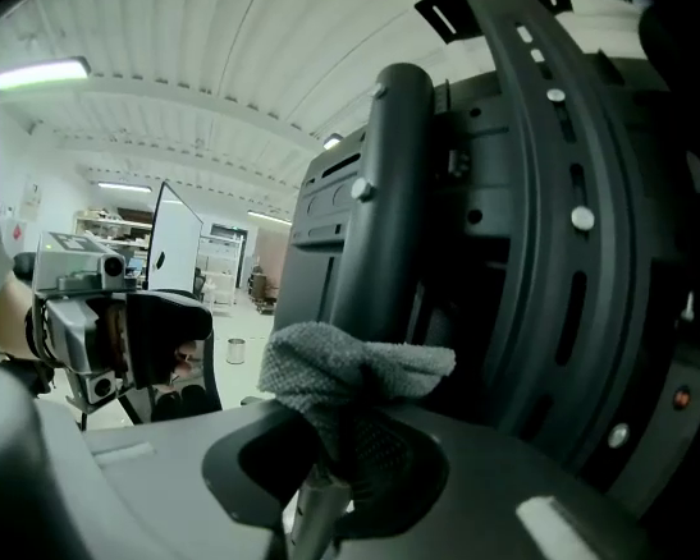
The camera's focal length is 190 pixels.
Of the spot at column 207, row 391 and the grey cloth at pixel column 352, row 358, the more remote from the camera is the spot at column 207, row 391.
The camera depth at the spot at column 270, row 380 is 74 mm.
The spot at column 255, row 169 sits 2794 mm from the camera.
